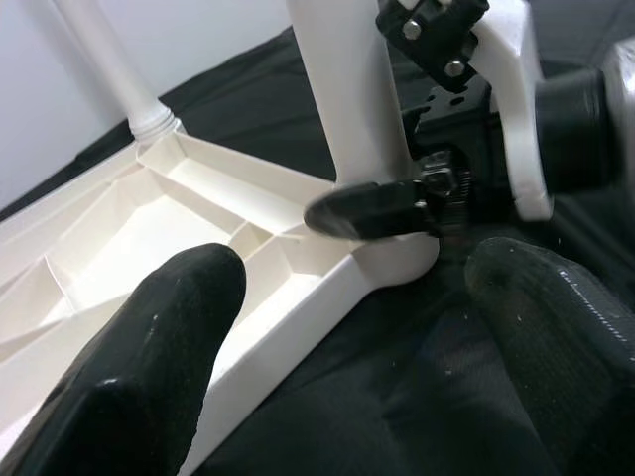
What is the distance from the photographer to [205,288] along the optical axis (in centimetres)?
8.0

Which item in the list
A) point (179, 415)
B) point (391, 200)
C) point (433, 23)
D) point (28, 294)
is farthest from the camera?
point (28, 294)

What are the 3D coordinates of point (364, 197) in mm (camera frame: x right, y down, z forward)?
(19, -17, 178)

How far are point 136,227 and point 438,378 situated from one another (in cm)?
29.2

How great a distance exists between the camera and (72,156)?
53.1 centimetres

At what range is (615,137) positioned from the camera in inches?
5.19

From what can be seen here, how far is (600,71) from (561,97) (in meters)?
0.01

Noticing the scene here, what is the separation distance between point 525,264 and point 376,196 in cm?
10.0

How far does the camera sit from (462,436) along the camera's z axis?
0.17m

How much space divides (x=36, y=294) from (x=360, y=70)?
0.994 ft

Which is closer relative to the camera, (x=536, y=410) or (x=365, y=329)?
(x=536, y=410)

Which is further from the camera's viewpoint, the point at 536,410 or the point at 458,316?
the point at 458,316

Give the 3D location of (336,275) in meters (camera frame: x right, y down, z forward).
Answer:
(0.008, 0.019, 0.204)

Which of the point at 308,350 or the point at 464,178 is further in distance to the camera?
the point at 308,350

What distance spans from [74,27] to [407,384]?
429 mm

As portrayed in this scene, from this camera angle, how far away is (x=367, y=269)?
217 mm

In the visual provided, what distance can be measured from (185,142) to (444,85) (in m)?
0.31

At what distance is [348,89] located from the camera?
0.17 metres

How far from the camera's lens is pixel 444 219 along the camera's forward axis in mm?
164

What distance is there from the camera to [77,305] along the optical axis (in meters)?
0.30

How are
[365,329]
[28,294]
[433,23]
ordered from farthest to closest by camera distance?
[28,294] > [365,329] > [433,23]

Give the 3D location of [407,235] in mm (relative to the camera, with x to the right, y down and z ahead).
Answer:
(43, -1, 204)

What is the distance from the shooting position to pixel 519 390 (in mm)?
80
